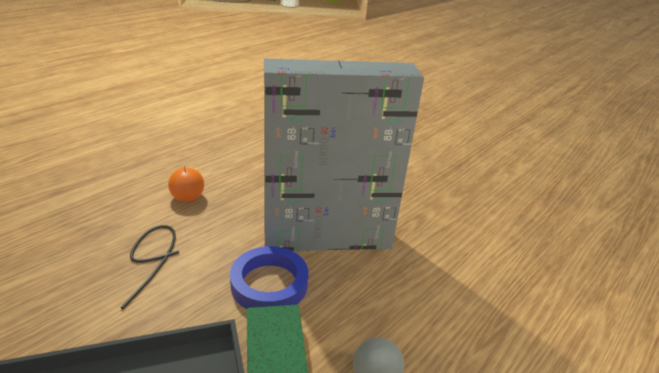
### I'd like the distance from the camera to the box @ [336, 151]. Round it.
66 centimetres.

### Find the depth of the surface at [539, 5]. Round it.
236 centimetres.

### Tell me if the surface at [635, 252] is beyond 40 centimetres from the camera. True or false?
True.

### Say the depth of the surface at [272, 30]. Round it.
169 centimetres.

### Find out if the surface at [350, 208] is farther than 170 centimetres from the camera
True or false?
False.

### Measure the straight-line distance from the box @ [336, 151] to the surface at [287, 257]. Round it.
17 centimetres.

